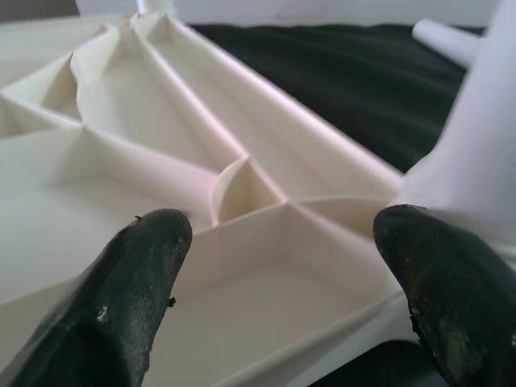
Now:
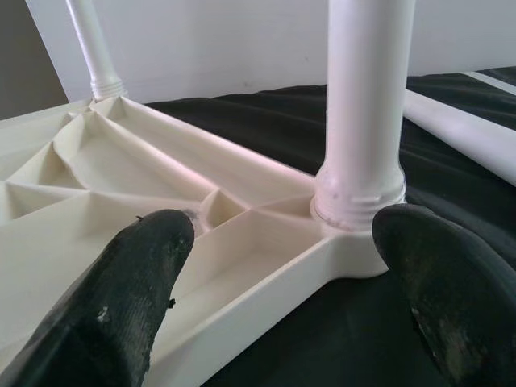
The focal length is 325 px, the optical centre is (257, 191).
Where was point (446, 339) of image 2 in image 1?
on the gripper
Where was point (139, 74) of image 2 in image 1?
out of view
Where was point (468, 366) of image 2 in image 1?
on the gripper
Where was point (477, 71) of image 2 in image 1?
out of view
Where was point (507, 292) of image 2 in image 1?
on the gripper
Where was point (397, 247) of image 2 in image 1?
on the gripper
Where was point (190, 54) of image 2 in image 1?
out of view
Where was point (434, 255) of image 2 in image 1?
on the gripper
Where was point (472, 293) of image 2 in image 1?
on the gripper
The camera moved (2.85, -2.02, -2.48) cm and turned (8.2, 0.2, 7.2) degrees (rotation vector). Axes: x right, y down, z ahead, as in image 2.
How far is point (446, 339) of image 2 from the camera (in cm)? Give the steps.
Same point in image 1: it moves with the camera, so can't triangulate
Depth ~ 6.7 cm
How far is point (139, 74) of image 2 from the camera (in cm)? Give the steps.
Same point in image 1: out of view, so can't triangulate
Depth ~ 54.2 cm
